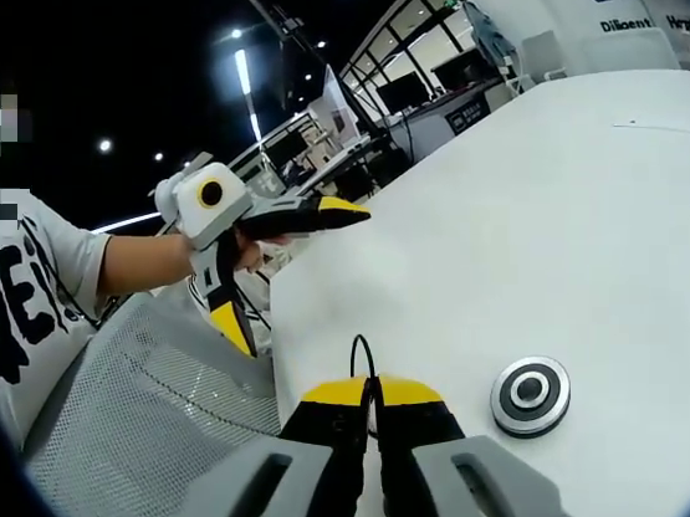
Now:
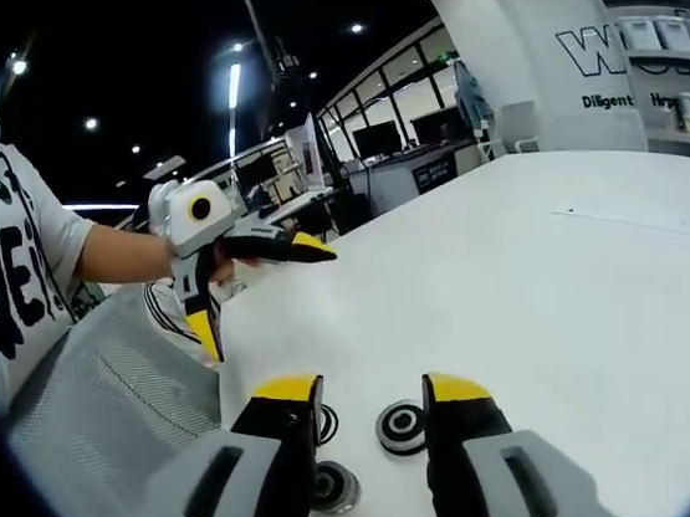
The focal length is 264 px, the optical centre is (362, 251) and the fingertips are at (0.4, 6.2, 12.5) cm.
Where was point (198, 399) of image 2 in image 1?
[250, 387]
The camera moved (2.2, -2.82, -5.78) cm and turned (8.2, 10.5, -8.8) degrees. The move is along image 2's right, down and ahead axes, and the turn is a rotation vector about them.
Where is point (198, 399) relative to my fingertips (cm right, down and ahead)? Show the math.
Same point in image 1: (250, 387)
Lens distortion: too large to triangulate
Depth by eye ≈ 23.8 cm
Right of the camera ≈ -20.2 cm
Down from the camera ≈ 18.1 cm
From the fingertips = (right, down, depth) − fingertips = (-20.2, 18.1, 23.8) − (0.4, 6.2, 12.5) = (-20.6, 11.9, 11.3) cm
Is that point where the fingertips would close? no
